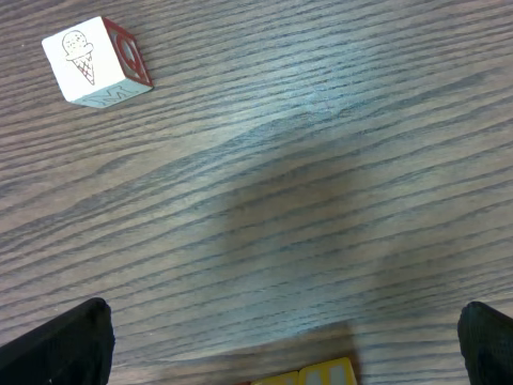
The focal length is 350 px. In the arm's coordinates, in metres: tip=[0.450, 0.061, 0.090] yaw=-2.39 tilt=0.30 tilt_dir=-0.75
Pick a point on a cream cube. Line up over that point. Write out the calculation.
Cream cube: at (94, 55)
Spot straight below the gripper: (298, 232)
Offset right in the image ≈ -0.090 m
Offset up in the image ≈ 0.087 m
Image right, in the arm's axes = (cos(yaw), sin(yaw)) = (cos(-2.39), sin(-2.39)) = (-0.731, -0.683)
Image up, in the arm's axes = (-sin(yaw), cos(yaw)) = (0.683, -0.731)
Move = offset right × image right + offset up × image up = -0.090 × (-0.731, -0.683) + 0.087 × (0.683, -0.731) = (0.125, -0.002) m
Goal = tip + move = (0.450, 0.061) + (0.125, -0.002) = (0.575, 0.059) m
Distance to move = √(0.125² + (-0.002)²) = 0.125 m
Lined up before the move (within 0.02 m)? 0.125 ≥ 0.02, so no
